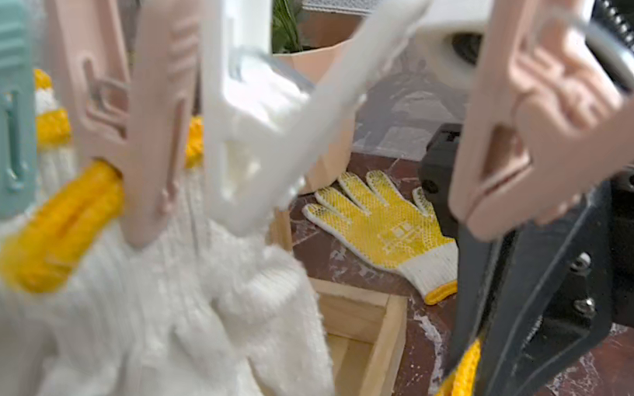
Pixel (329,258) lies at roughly 22 in from the camera.
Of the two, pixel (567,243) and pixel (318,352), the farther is pixel (318,352).
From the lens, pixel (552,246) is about 6 in away.
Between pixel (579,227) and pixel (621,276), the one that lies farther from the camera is pixel (621,276).
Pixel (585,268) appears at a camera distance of 7 in.
